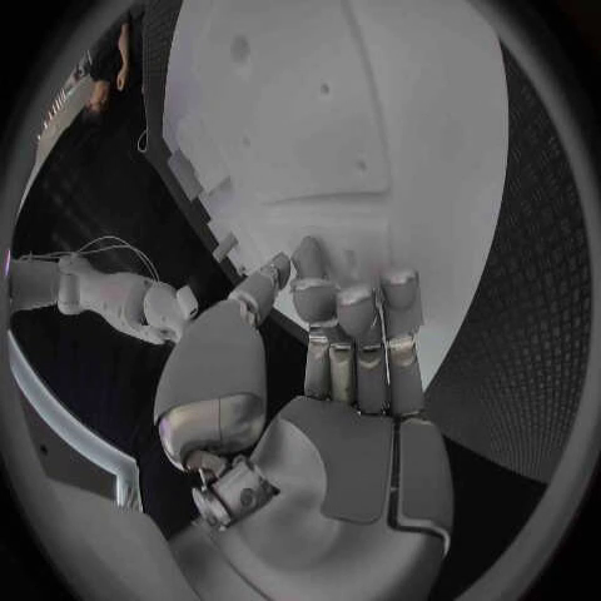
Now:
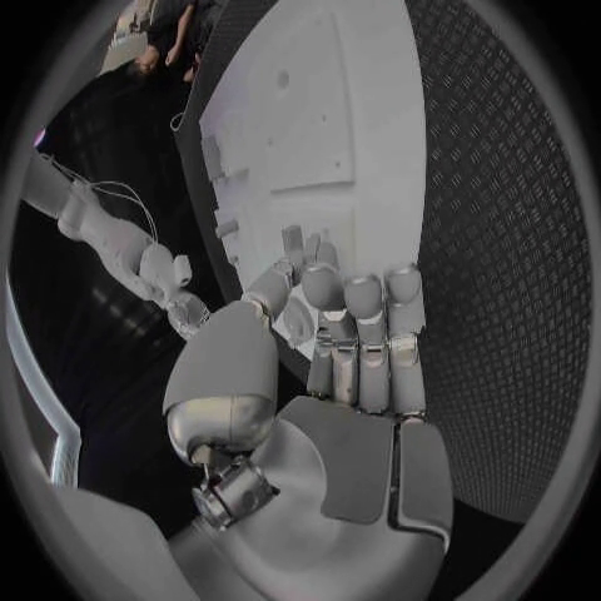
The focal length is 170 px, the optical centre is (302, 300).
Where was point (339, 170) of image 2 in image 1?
[366, 174]
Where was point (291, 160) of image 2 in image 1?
[283, 163]
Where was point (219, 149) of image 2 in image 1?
[191, 164]
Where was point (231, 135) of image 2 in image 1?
[196, 147]
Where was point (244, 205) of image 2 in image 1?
[238, 217]
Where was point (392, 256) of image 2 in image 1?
[444, 280]
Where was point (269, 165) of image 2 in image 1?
[255, 173]
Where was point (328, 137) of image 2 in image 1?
[339, 121]
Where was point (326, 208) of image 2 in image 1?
[349, 225]
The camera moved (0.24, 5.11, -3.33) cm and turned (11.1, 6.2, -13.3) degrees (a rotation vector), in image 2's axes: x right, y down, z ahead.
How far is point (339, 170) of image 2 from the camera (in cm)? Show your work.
Same point in image 1: (366, 174)
Lens distortion: too large to triangulate
Depth by eye: about 10.9 cm
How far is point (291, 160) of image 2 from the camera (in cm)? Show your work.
Same point in image 1: (283, 163)
Lens distortion: too large to triangulate
Depth by eye: about 13.5 cm
